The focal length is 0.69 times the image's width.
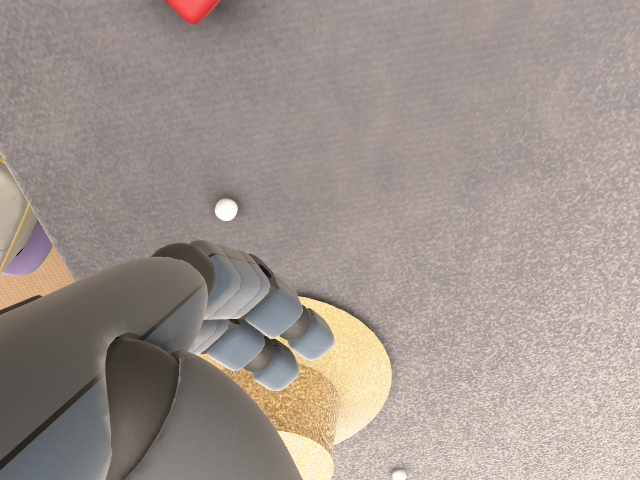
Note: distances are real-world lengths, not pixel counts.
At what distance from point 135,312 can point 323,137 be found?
35.5cm

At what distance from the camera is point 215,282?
0.12 m

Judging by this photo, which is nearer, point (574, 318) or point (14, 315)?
point (14, 315)

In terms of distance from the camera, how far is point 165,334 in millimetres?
82

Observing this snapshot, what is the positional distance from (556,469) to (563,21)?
0.71 m

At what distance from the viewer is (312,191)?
444 mm

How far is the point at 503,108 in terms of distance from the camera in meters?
0.41

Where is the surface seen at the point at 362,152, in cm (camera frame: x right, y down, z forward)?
(4.0, -8.2, 42.4)

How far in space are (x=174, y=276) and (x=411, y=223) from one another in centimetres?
39.6

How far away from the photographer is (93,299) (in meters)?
0.07

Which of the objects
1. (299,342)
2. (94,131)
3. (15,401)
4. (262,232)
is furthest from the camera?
(262,232)

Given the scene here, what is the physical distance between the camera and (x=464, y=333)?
22.17 inches

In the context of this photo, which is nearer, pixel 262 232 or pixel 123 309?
pixel 123 309

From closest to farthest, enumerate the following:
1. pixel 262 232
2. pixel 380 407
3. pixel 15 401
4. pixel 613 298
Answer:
pixel 15 401, pixel 262 232, pixel 613 298, pixel 380 407

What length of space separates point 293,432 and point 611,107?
43.6 centimetres

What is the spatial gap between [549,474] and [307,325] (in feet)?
2.61

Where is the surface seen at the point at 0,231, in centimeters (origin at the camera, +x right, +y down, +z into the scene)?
(-46.7, -1.2, 65.7)

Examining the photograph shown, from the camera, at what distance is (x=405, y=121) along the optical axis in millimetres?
409

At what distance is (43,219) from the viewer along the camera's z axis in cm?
44.6

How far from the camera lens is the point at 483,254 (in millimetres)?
497

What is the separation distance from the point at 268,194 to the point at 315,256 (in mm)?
89

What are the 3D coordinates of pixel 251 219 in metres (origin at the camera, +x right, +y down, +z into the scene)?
(-0.070, -0.021, 0.457)
